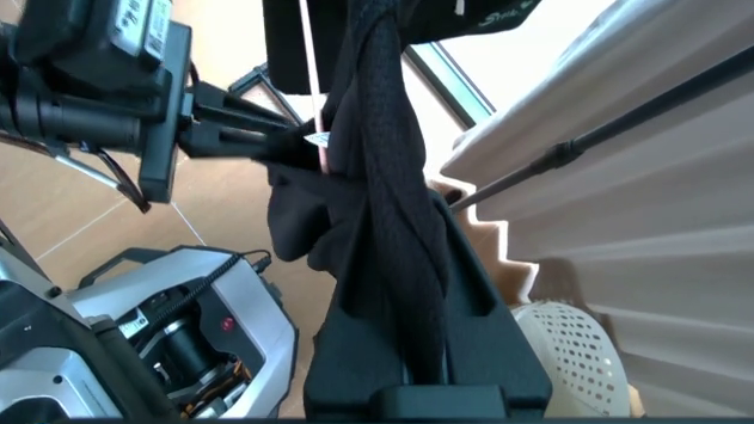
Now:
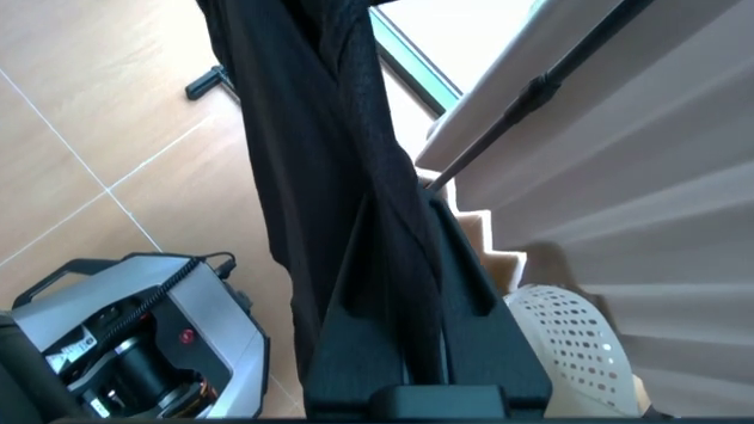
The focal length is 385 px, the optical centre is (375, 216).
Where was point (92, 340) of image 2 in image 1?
[144, 321]
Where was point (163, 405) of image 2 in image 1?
[203, 381]
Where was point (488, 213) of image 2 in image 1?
[505, 223]
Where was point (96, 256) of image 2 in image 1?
[147, 244]
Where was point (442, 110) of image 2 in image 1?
[472, 123]
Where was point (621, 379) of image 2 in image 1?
[618, 391]
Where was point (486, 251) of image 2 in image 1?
[500, 259]
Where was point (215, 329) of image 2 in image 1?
[252, 318]
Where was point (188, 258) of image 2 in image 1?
[230, 254]
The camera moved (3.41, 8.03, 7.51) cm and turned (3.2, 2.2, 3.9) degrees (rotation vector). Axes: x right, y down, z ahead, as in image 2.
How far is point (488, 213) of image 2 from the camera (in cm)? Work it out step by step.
In image 1: (505, 223)
Lens distortion: small
With the camera's turn undone = (505, 223) rotated by (-3.2, -2.2, -3.9) degrees = (490, 236)
Disparity in y = 236 - 213 = 23 px
Pixels from centre = 236 - 216 = 20 px
Depth = (focal length × move down - pixels from centre × move ahead) / disparity = (385 × 8.03 - 20 × 7.51) / 23 = (3091.55 - 150.2) / 23 = 2941.35 / 23 = 127.9 cm
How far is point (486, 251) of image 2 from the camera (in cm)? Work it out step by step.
In image 1: (500, 259)
Lens distortion: small
With the camera's turn undone = (500, 259) rotated by (-3.2, -2.2, -3.9) degrees = (488, 272)
Disparity in y = 272 - 251 = 21 px
Pixels from centre = 272 - 216 = 56 px
Depth = (focal length × move down - pixels from centre × move ahead) / disparity = (385 × 8.03 - 56 × 7.51) / 21 = (3091.55 - 420.56) / 21 = 2670.99 / 21 = 127.2 cm
